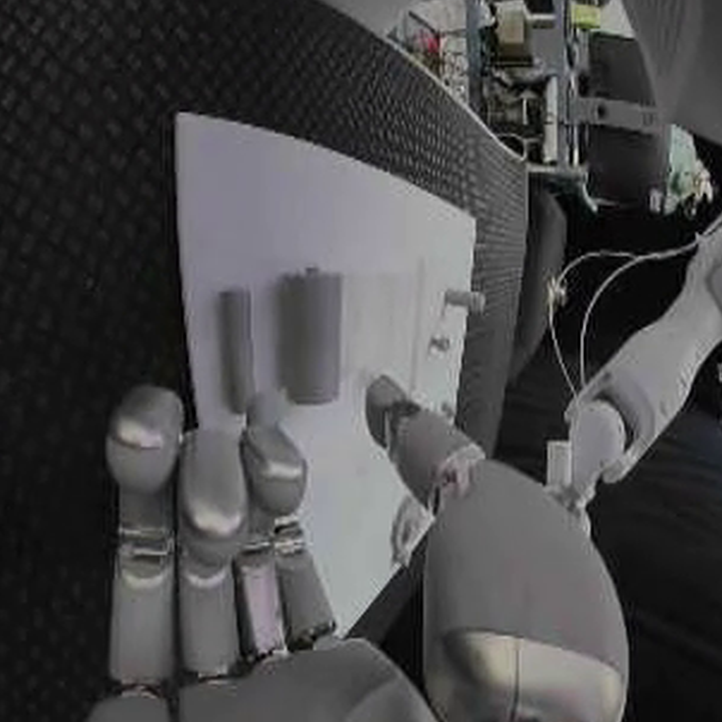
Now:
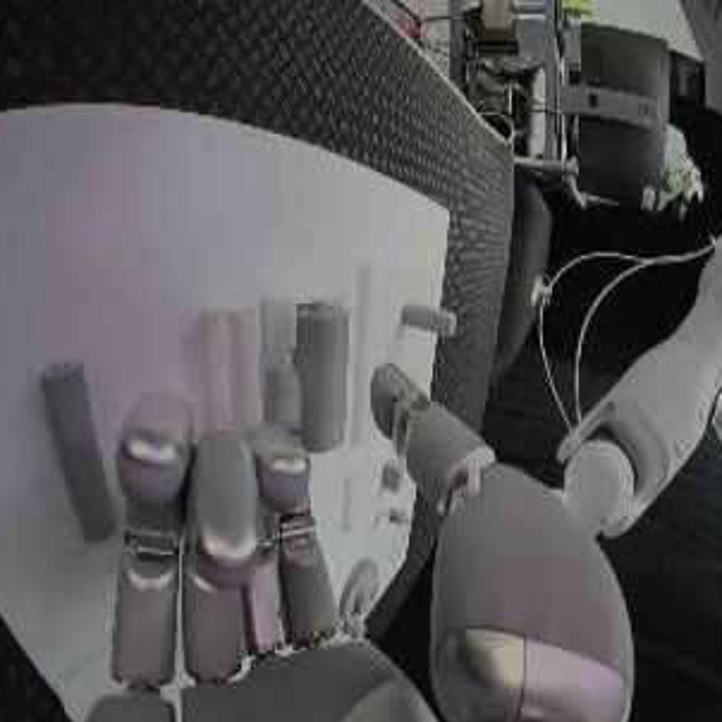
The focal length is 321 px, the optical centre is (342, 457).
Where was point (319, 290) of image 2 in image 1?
[395, 277]
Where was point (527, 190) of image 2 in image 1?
[541, 195]
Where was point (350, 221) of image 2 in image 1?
[412, 232]
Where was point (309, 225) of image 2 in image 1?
[391, 234]
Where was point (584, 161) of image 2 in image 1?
[594, 167]
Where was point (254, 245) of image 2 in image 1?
[363, 244]
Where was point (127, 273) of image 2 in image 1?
[304, 250]
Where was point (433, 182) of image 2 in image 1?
[463, 201]
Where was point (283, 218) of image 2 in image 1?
[378, 229]
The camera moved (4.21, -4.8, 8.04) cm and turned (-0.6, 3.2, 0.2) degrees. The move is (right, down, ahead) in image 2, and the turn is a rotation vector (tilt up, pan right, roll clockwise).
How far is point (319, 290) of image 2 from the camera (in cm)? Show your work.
Same point in image 1: (395, 277)
Lens distortion: too large to triangulate
Depth by eye ≈ 16.8 cm
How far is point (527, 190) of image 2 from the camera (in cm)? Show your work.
Same point in image 1: (541, 195)
Lens distortion: too large to triangulate
Depth by eye ≈ 96.6 cm
